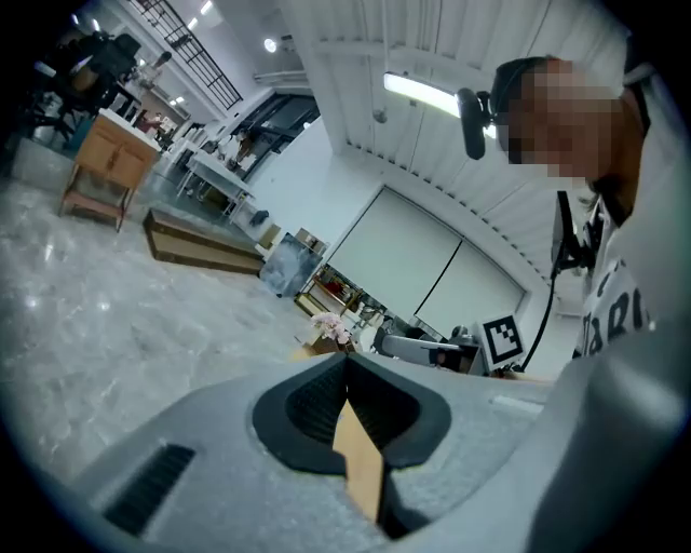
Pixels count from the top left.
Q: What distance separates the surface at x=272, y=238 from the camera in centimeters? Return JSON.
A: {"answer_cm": 283}
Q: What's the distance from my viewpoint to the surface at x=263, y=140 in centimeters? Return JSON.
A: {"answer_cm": 377}
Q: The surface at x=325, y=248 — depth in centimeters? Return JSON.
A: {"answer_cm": 262}
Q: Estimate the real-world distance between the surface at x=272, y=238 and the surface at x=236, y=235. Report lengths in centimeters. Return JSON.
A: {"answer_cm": 67}
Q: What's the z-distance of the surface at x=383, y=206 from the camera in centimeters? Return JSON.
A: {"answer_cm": 282}
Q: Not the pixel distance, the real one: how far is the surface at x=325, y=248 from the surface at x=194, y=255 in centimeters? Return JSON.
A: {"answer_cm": 179}
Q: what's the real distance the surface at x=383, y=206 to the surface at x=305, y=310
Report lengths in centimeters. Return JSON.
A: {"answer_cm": 224}
